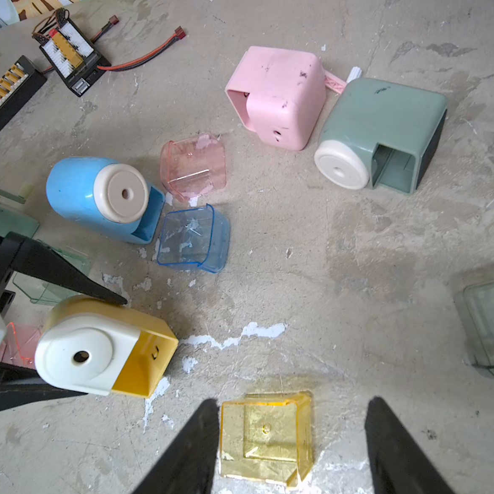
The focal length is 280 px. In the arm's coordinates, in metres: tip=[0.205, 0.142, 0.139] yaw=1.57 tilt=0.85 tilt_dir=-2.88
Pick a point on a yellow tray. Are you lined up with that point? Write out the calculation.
Yellow tray: pixel (266, 438)
Where the gripper would land if lowered vertically: (340, 386)
Error right in the image ≈ -0.059 m
Error up in the image ≈ -0.035 m
Image right, in the arm's axes = (cos(yaw), sin(yaw)) = (cos(1.57), sin(1.57)) = (0.001, 1.000)
Image up, in the arm's axes = (-sin(yaw), cos(yaw)) = (-1.000, 0.001)
Move = error right × image right + error up × image up = -0.059 × (0.001, 1.000) + (-0.035) × (-1.000, 0.001) = (0.035, -0.059) m
Goal = tip + move = (0.205, 0.142) + (0.035, -0.059) = (0.240, 0.083) m
Length of the move = √(0.035² + (-0.059)²) = 0.069 m
Lined up (within 0.02 m)? 0.069 ≥ 0.02, so no
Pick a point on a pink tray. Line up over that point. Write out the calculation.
Pink tray: pixel (193, 168)
Where the gripper would land if lowered vertically: (340, 386)
Error right in the image ≈ -0.153 m
Error up in the image ≈ 0.207 m
Image right, in the arm's axes = (cos(yaw), sin(yaw)) = (cos(1.57), sin(1.57)) = (0.001, 1.000)
Image up, in the arm's axes = (-sin(yaw), cos(yaw)) = (-1.000, 0.001)
Move = error right × image right + error up × image up = -0.153 × (0.001, 1.000) + 0.207 × (-1.000, 0.001) = (-0.207, -0.153) m
Goal = tip + move = (0.205, 0.142) + (-0.207, -0.153) = (-0.002, -0.011) m
Length of the move = √((-0.207)² + (-0.153)²) = 0.257 m
Lined up to begin with (within 0.02 m)? 0.257 ≥ 0.02, so no
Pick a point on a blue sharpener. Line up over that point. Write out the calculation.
Blue sharpener: pixel (84, 197)
Where the gripper would land if lowered vertically: (340, 386)
Error right in the image ≈ -0.195 m
Error up in the image ≈ 0.136 m
Image right, in the arm's axes = (cos(yaw), sin(yaw)) = (cos(1.57), sin(1.57)) = (0.001, 1.000)
Image up, in the arm's axes = (-sin(yaw), cos(yaw)) = (-1.000, 0.001)
Move = error right × image right + error up × image up = -0.195 × (0.001, 1.000) + 0.136 × (-1.000, 0.001) = (-0.136, -0.195) m
Goal = tip + move = (0.205, 0.142) + (-0.136, -0.195) = (0.069, -0.053) m
Length of the move = √((-0.136)² + (-0.195)²) = 0.238 m
Lined up to begin with (within 0.02 m)? 0.238 ≥ 0.02, so no
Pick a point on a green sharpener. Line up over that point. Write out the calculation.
Green sharpener: pixel (381, 130)
Where the gripper would land if lowered vertically: (340, 386)
Error right in the image ≈ 0.046 m
Error up in the image ≈ 0.159 m
Image right, in the arm's axes = (cos(yaw), sin(yaw)) = (cos(1.57), sin(1.57)) = (0.001, 1.000)
Image up, in the arm's axes = (-sin(yaw), cos(yaw)) = (-1.000, 0.001)
Move = error right × image right + error up × image up = 0.046 × (0.001, 1.000) + 0.159 × (-1.000, 0.001) = (-0.159, 0.046) m
Goal = tip + move = (0.205, 0.142) + (-0.159, 0.046) = (0.046, 0.188) m
Length of the move = √((-0.159)² + 0.046²) = 0.166 m
Lined up to begin with (within 0.02 m)? 0.166 ≥ 0.02, so no
